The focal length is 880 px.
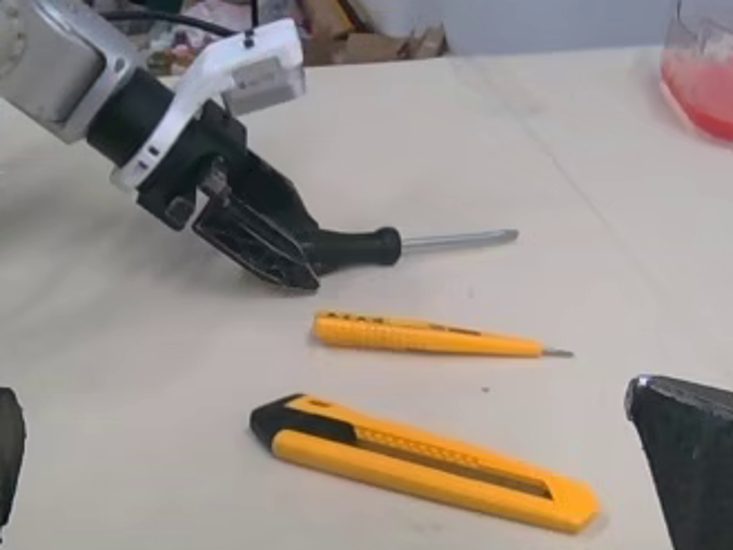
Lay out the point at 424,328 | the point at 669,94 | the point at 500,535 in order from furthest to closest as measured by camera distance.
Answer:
the point at 669,94, the point at 424,328, the point at 500,535

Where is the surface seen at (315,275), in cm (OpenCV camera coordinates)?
(-2.8, 0.0, 45.4)

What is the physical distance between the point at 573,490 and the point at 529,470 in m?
0.018

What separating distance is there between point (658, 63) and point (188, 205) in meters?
0.485

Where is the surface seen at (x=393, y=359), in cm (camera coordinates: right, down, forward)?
(1.2, 4.0, 41.5)

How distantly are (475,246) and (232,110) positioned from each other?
0.520 feet

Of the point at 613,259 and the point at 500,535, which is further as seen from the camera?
the point at 613,259

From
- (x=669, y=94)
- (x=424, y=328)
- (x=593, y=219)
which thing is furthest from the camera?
(x=669, y=94)

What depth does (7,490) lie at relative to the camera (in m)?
0.093

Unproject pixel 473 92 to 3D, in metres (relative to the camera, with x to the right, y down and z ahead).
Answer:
(0.080, -0.140, 0.699)

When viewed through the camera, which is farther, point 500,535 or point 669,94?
point 669,94

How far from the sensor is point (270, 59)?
0.422 metres

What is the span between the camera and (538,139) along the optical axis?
2.081 ft

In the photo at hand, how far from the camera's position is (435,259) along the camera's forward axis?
0.491 meters

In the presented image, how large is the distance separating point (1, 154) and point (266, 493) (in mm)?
366

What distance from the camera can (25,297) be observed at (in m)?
0.443

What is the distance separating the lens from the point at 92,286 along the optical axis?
45.2 cm

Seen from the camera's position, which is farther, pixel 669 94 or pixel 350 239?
pixel 669 94

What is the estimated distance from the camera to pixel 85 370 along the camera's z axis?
0.397 m

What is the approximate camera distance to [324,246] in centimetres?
45.5

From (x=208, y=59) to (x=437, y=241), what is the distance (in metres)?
0.162

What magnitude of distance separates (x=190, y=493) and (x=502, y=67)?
51.0cm

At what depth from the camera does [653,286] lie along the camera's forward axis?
0.480 meters
